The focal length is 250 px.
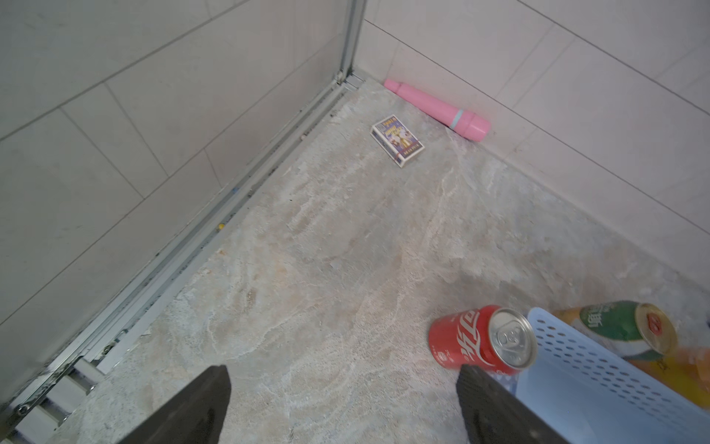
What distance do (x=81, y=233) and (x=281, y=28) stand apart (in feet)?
1.077

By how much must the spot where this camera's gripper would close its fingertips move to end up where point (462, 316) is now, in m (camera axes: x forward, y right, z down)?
(0.184, 0.133, 0.038)

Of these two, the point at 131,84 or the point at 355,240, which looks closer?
the point at 131,84

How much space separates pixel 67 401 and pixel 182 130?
0.283 m

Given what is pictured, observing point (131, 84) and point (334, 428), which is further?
point (334, 428)

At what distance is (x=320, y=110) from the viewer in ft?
1.576

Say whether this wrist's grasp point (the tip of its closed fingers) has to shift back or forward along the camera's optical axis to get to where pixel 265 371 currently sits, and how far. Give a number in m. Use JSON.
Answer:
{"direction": "forward", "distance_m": 0.190}

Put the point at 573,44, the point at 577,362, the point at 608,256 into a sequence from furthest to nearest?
the point at 608,256 > the point at 573,44 > the point at 577,362

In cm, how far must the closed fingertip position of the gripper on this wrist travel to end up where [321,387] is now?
23.0

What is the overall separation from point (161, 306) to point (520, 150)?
0.658 metres

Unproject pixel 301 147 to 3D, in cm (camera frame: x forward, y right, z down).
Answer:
(41.6, -7.4, -13.3)

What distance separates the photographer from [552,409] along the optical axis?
1.096 feet

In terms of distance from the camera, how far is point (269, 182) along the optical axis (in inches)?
14.89

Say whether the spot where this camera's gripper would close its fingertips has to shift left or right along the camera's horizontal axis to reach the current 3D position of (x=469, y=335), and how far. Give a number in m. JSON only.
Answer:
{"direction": "right", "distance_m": 0.130}

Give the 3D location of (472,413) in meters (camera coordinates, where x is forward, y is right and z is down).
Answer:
(0.082, 0.042, 0.056)

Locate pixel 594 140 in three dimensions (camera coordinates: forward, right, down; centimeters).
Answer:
(43.7, 44.1, -15.3)

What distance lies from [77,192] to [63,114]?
0.217ft

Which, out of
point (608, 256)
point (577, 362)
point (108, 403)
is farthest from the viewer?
point (608, 256)

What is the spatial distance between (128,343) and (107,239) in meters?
0.109

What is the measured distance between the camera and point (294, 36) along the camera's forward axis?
37.6cm

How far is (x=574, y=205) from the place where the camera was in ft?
1.641

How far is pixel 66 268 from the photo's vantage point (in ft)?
0.797

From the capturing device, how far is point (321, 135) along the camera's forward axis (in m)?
0.436

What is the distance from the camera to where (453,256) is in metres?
0.395

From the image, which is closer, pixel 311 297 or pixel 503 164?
pixel 311 297

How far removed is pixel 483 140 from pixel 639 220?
1.085 ft

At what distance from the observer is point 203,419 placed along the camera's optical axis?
0.076 m
